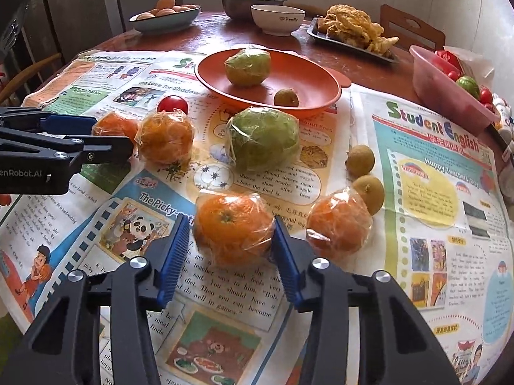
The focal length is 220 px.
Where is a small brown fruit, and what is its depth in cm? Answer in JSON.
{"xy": [286, 97], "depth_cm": 18.1}
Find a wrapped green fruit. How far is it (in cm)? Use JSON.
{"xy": [248, 68], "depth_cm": 20.3}
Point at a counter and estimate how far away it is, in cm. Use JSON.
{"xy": [217, 34], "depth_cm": 39.2}
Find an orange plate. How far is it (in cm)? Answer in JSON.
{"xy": [303, 75], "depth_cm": 23.0}
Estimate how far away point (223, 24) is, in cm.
45.9
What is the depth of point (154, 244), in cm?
9.0
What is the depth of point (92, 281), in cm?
6.6
